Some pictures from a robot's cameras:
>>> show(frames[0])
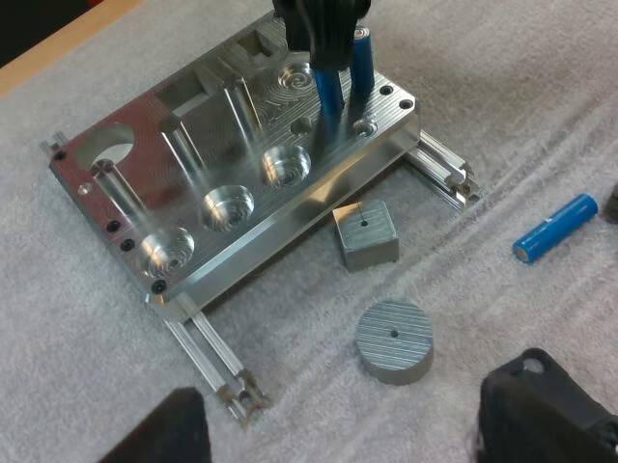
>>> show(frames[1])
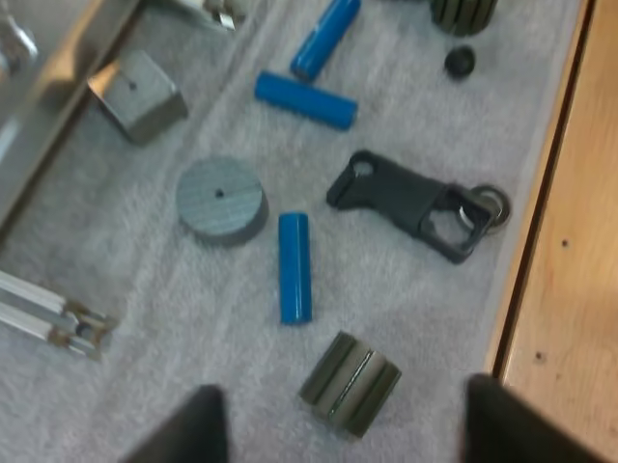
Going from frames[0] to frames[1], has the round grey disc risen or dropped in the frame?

risen

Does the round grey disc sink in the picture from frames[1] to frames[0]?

yes

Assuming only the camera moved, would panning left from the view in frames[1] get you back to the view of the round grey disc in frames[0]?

yes

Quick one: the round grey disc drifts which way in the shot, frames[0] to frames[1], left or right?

left

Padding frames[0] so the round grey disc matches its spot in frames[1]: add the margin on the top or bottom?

bottom

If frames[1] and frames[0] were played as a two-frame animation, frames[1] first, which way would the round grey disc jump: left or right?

right

